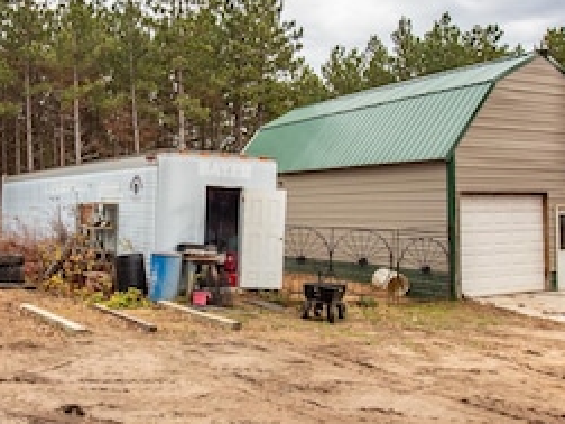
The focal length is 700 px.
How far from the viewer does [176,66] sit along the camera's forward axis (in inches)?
1086

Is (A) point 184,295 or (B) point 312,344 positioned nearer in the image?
(B) point 312,344

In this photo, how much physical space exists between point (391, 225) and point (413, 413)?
33.2 feet

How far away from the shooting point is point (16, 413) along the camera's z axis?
17.4 ft

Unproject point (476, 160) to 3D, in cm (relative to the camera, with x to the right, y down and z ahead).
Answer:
(385, -106, 1521)

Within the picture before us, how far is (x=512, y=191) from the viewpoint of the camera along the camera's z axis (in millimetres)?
15885

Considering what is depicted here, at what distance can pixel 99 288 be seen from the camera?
41.2 ft

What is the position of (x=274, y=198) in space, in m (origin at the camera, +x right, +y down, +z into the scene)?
(-0.22, -0.26, 13.39)

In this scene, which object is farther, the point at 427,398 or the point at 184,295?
the point at 184,295

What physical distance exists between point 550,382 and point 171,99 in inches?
997

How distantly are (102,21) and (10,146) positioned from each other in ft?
43.1

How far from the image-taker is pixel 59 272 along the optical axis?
1365 centimetres

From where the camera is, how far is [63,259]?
13.7 metres

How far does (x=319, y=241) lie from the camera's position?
18.1 m

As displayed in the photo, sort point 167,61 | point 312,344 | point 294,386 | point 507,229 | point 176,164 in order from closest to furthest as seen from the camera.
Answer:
point 294,386 < point 312,344 < point 176,164 < point 507,229 < point 167,61

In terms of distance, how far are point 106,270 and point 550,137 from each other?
10.2 m

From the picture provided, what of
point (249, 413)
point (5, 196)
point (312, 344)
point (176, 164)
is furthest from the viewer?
point (5, 196)

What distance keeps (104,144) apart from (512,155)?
24.9 meters

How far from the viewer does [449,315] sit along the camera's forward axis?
42.5 ft

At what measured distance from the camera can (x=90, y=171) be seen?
1473 centimetres

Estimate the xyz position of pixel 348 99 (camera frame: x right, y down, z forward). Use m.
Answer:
(1.71, -3.12, 20.04)

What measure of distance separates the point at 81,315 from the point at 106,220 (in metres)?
3.41
